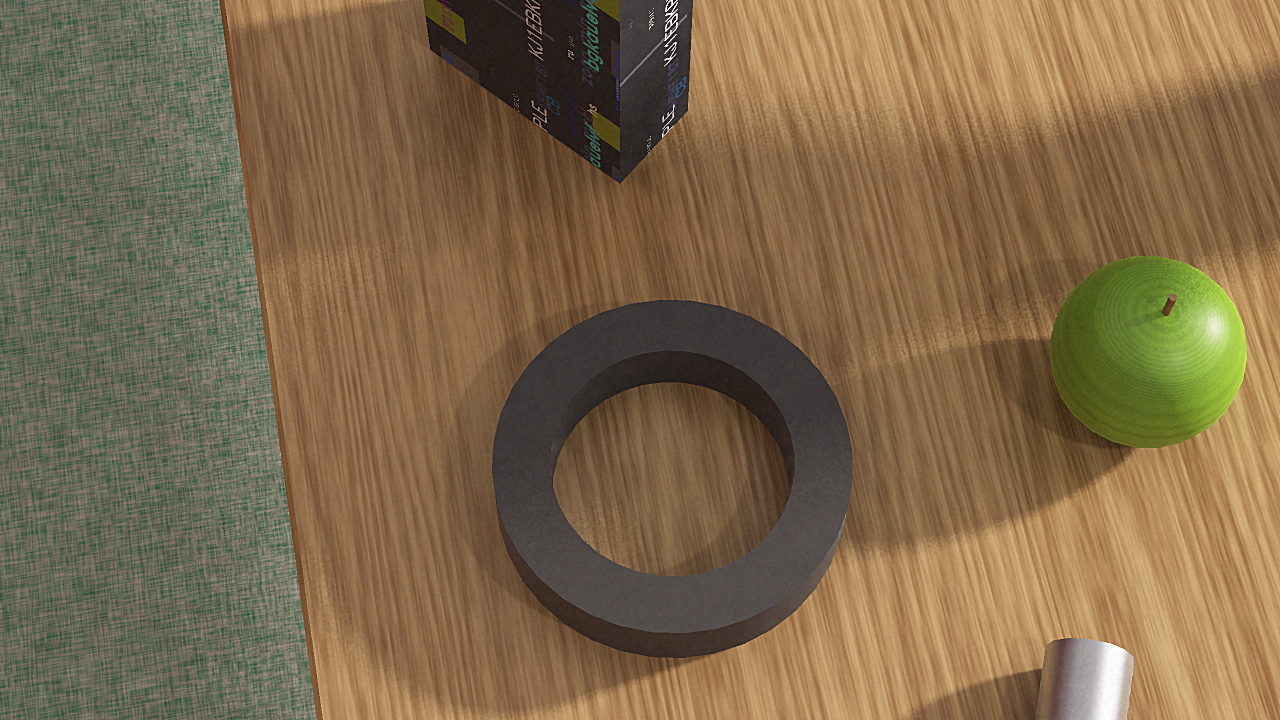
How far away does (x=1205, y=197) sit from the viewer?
788 millimetres

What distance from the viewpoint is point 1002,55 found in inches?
31.97

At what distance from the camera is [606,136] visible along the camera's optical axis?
76.7 centimetres

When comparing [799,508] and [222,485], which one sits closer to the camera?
[799,508]

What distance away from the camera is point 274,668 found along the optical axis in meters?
1.443

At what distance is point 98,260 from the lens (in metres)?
1.565

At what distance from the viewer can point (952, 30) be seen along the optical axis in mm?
816

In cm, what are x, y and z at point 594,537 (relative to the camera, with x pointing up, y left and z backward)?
(-5.6, 1.4, -73.4)

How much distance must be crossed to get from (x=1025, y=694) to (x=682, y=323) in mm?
158

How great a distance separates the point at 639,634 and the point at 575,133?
180 mm

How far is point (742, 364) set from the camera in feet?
2.407

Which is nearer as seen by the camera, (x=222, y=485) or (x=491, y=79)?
(x=491, y=79)

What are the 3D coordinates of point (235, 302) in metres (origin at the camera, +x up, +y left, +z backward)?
(0.039, 0.271, -1.552)

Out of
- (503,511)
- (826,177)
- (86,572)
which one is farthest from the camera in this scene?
(86,572)

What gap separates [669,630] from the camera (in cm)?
69.6

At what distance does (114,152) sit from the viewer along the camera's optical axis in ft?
5.252

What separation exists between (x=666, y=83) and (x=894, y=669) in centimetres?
20.6

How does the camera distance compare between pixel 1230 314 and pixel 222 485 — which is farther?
pixel 222 485

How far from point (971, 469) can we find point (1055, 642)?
2.77 inches

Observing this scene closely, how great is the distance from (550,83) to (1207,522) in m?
0.256

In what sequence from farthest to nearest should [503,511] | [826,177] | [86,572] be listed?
[86,572], [826,177], [503,511]

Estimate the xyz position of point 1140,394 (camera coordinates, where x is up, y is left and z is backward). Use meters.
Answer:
(-0.011, -0.152, -0.706)

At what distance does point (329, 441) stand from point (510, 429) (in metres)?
0.065
